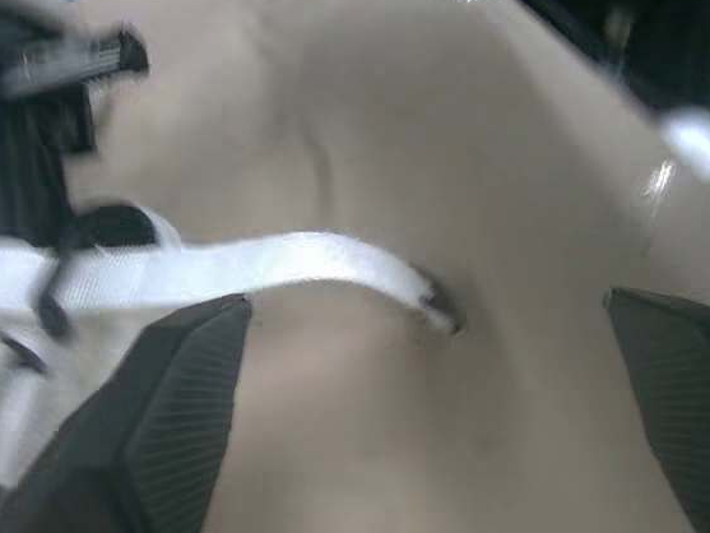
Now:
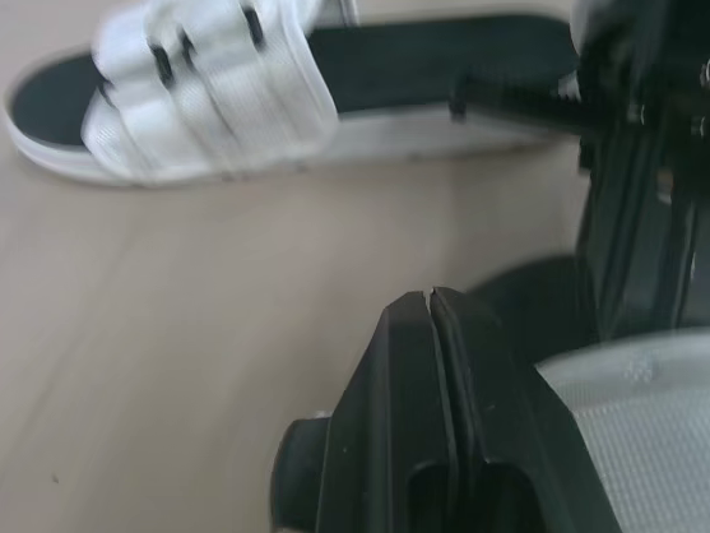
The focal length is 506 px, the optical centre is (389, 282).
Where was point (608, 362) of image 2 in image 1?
out of view
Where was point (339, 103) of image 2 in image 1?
out of view
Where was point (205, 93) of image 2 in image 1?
out of view
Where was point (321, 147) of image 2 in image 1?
out of view
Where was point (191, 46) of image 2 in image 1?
out of view
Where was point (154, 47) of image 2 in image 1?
out of view
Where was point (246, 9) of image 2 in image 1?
out of view
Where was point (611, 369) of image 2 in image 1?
out of view
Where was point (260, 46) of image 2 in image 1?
out of view
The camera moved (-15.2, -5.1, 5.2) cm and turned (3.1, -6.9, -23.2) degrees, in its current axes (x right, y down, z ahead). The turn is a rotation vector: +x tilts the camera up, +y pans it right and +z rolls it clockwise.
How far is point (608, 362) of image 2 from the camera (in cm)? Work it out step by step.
Match in image 1: out of view, so can't triangulate
Depth ≈ 8.9 cm
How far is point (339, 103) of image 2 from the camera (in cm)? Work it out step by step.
Match in image 1: out of view, so can't triangulate
Depth ≈ 19.8 cm
